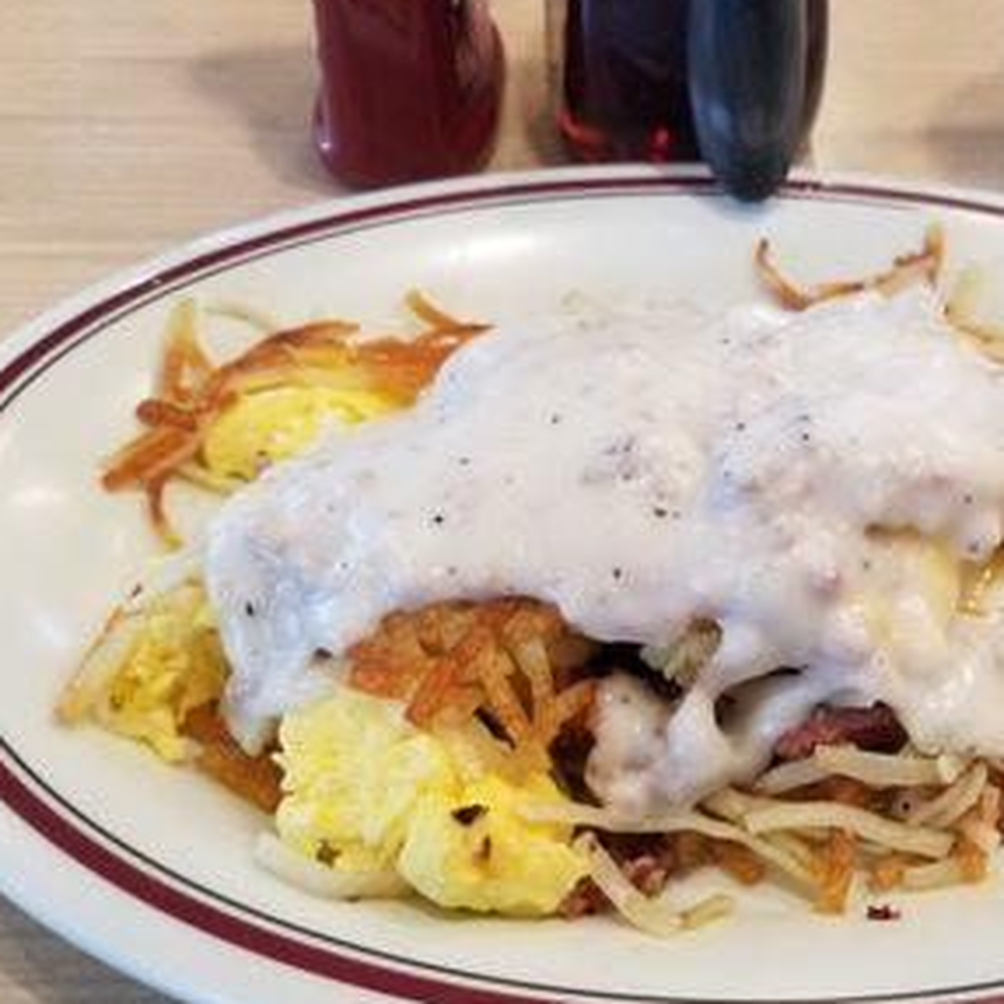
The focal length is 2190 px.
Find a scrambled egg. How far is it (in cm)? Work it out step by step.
Location: (421, 806)
Opposite edges: (278, 739), (578, 879)
Apparent size = √((578 − 278)² + (879 − 739)²) = 331 px
Physical size ≈ 5.6 cm
Distance from the camera = focal length × physical size ÷ apparent size = 2190 × 5.6 ÷ 331 = 37.1 cm
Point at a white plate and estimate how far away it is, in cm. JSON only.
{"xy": [617, 995], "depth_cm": 33.9}
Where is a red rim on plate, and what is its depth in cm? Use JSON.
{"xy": [592, 1002], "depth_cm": 33.7}
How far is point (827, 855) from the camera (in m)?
0.39
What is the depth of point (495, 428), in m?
0.41
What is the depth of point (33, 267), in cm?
54.3
